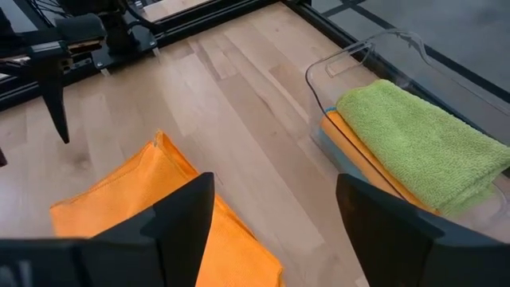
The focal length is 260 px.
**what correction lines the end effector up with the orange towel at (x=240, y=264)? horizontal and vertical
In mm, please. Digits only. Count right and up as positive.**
(-29, -173)

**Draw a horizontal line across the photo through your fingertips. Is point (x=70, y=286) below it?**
yep

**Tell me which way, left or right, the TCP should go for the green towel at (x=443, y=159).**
right

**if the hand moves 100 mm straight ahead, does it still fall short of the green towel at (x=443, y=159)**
yep

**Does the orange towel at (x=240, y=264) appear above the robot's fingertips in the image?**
nope

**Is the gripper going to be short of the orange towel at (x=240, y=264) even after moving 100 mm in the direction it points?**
yep

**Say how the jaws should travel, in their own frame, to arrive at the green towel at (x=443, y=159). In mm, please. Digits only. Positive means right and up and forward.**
(172, -46, 134)

